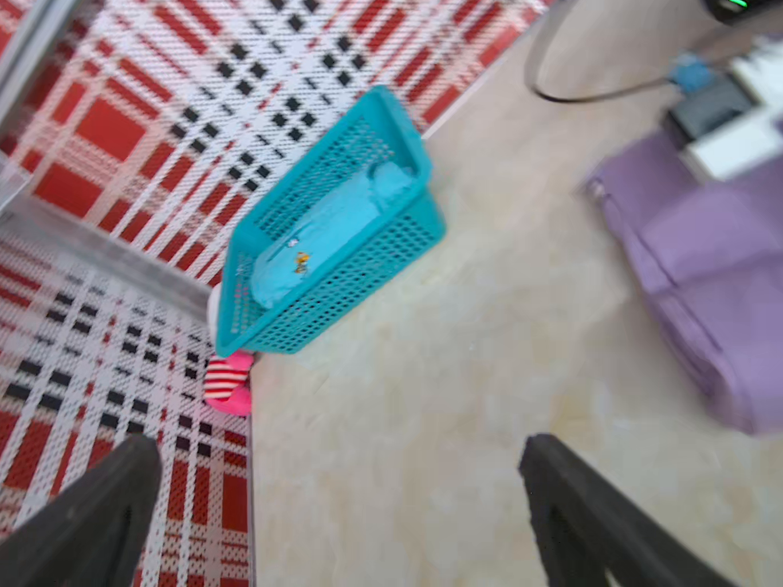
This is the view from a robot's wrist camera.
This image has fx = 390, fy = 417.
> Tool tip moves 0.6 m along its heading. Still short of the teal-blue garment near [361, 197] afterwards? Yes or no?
No.
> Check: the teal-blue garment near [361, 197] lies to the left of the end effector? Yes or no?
No.
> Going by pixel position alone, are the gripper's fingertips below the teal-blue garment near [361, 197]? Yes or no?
Yes.
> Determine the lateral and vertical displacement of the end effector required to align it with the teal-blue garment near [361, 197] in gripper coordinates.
0.034 m right, 0.083 m down.
